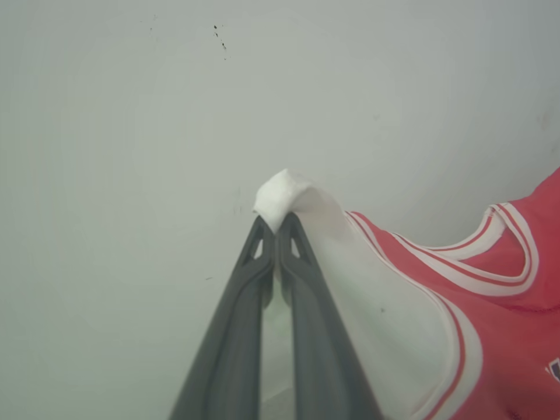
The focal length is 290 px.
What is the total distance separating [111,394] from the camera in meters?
0.59

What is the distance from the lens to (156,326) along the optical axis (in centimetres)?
55.7

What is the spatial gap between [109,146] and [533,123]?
801mm

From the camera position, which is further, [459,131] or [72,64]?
[459,131]

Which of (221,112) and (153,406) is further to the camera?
(153,406)

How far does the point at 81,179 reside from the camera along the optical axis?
0.45 metres

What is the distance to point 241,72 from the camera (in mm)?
436

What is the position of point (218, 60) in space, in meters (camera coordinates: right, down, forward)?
(-0.095, -0.228, 0.426)

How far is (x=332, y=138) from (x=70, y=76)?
0.41 m

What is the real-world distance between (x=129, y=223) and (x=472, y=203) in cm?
67.3

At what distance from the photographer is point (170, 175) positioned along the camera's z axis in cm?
47.1

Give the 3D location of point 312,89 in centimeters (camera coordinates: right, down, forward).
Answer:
(5.3, -20.0, 46.2)

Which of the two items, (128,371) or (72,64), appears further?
(128,371)

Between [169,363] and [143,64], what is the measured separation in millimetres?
563

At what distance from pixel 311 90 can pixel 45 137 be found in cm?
41.9

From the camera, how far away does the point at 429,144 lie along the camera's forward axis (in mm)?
527

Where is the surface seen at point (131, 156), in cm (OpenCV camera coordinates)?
(-23.7, -8.6, 45.0)

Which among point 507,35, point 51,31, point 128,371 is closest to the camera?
point 51,31

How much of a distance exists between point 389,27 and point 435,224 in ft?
1.28

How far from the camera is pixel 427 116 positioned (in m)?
0.51

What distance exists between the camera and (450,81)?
494mm

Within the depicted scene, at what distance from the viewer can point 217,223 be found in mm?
511

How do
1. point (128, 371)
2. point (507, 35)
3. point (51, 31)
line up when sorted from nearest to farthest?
point (51, 31) → point (507, 35) → point (128, 371)
